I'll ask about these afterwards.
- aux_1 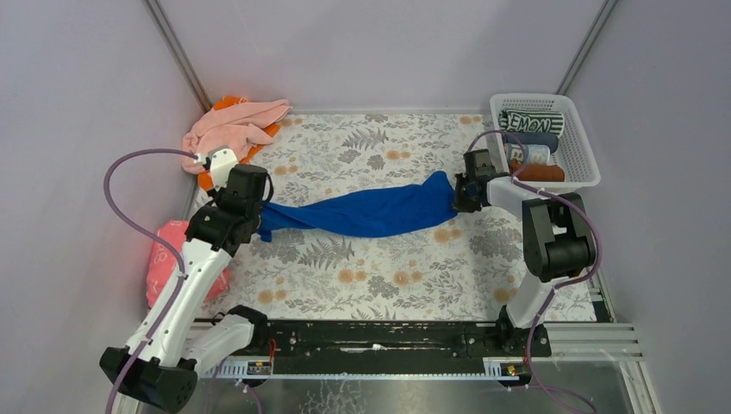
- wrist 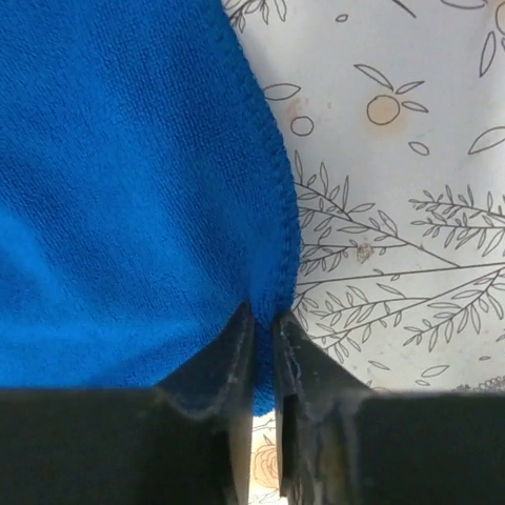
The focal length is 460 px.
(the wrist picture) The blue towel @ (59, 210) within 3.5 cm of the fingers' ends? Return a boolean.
False
